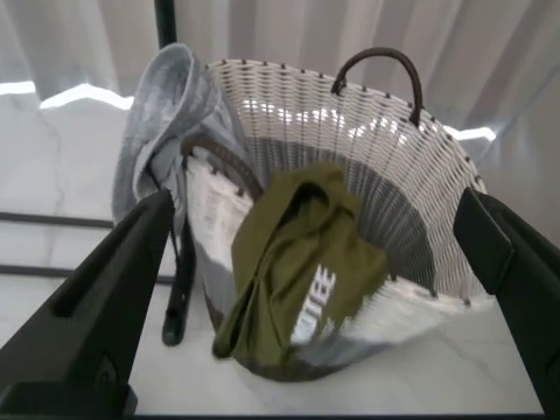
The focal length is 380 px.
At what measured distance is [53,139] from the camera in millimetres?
1107

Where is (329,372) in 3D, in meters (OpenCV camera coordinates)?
(0.094, 0.306, 0.703)

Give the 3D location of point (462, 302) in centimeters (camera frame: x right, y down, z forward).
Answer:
(17.8, 9.1, 36.2)

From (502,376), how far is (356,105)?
25.65 inches

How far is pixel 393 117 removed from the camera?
1.823ft

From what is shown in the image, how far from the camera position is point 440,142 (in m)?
0.514

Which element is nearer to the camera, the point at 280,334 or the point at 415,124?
the point at 280,334

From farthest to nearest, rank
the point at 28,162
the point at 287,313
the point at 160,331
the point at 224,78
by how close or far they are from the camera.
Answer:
1. the point at 28,162
2. the point at 160,331
3. the point at 224,78
4. the point at 287,313

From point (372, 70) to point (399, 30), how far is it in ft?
0.438

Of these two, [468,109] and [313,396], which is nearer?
[313,396]

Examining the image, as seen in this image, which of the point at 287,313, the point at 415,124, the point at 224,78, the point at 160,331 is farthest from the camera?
the point at 160,331

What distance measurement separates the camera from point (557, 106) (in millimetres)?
994

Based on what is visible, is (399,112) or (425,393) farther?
(425,393)

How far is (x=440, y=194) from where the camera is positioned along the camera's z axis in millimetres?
524

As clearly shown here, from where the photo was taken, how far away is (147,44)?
1.167 metres

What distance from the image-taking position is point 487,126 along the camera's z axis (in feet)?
4.458

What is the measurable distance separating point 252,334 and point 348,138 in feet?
1.215

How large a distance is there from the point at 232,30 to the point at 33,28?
1.950ft

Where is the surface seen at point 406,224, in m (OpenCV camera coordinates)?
(0.206, 0.024, 0.607)

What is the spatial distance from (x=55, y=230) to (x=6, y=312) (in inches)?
8.32

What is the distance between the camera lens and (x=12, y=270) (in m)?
0.799

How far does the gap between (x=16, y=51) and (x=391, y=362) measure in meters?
1.405

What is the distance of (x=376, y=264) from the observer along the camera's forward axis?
342 mm
